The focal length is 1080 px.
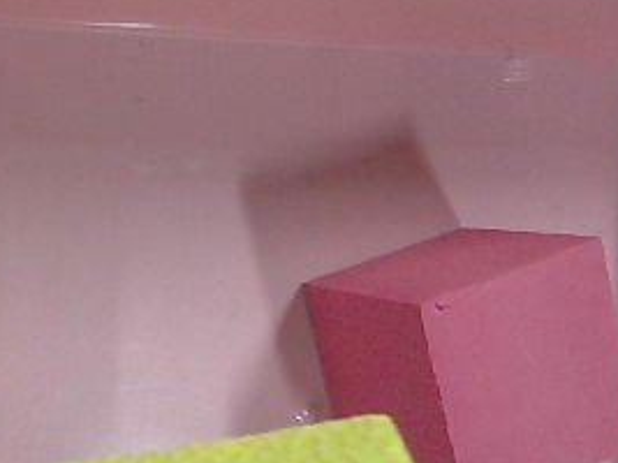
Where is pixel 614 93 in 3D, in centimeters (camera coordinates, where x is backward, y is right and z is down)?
(-38.7, 10.6, -4.8)

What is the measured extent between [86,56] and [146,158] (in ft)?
0.11

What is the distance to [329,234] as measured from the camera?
33.3 cm

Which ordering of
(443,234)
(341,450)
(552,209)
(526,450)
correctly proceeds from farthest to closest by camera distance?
(552,209) > (443,234) > (526,450) > (341,450)

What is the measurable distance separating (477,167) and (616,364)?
81mm

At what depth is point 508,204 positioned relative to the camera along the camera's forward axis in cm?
36.6

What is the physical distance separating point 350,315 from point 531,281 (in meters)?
0.05

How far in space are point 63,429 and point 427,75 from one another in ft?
0.52

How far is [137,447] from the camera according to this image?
30.6 centimetres

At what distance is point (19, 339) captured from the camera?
0.29 m

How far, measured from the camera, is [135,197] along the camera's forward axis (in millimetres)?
302

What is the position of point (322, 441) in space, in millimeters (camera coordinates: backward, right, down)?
(-146, 2, 28)

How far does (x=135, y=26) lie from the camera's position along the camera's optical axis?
0.967ft

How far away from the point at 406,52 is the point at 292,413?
11.8cm

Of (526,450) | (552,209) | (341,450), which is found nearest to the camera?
(341,450)

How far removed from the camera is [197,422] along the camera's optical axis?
31.5 cm

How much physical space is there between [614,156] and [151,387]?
18.5 centimetres

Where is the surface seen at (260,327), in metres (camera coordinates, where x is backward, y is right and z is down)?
(-0.323, -0.015, 0.029)

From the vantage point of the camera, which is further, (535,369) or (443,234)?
(443,234)

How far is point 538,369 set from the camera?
296mm

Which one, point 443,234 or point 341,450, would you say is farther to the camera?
point 443,234

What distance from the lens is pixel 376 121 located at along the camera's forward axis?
33.9 cm

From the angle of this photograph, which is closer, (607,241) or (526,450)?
(526,450)
